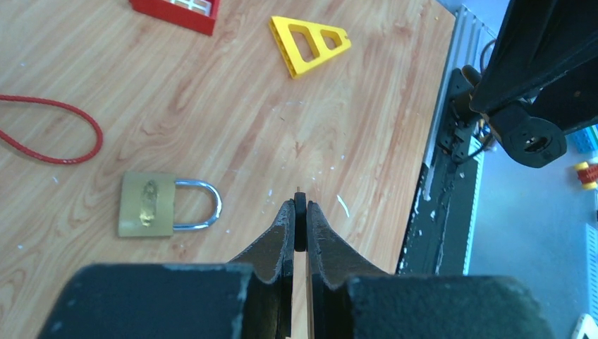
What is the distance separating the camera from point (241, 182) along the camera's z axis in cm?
37.2

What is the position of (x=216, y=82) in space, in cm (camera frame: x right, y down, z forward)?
(-11.3, -11.6, 39.4)

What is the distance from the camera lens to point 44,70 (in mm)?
314

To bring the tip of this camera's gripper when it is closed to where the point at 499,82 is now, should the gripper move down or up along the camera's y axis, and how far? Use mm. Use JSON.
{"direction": "up", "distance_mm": 73}

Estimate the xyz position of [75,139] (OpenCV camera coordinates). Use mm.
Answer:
(-235, -34, 310)

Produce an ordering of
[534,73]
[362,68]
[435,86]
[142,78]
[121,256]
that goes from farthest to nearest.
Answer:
[435,86]
[362,68]
[142,78]
[121,256]
[534,73]

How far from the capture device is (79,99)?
321 mm

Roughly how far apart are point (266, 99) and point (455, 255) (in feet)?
1.252

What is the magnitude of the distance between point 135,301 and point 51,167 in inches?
13.76

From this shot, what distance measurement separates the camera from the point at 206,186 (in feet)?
1.135

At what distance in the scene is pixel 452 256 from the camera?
19.00 inches

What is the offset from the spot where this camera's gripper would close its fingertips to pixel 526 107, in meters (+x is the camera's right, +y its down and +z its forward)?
(0.133, -0.056, 0.029)

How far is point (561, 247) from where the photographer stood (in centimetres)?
61.6

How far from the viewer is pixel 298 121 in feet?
1.416

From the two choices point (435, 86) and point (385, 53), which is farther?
point (435, 86)

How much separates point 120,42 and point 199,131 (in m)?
0.137

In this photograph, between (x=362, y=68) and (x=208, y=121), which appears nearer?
(x=208, y=121)

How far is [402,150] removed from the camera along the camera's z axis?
1.648 feet

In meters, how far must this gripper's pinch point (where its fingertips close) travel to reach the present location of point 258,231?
0.229

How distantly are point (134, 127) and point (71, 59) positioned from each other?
9.7cm

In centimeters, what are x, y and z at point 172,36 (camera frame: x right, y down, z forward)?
(-16.8, -17.3, 38.5)

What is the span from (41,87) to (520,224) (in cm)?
75.8

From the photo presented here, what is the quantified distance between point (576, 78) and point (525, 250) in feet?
1.562

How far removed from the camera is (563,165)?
0.708 meters

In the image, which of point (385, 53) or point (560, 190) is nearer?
point (385, 53)

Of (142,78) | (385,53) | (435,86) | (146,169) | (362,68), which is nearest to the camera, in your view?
(146,169)

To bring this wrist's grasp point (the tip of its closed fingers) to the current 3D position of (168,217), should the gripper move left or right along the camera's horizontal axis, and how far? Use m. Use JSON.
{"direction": "left", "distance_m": 0.139}
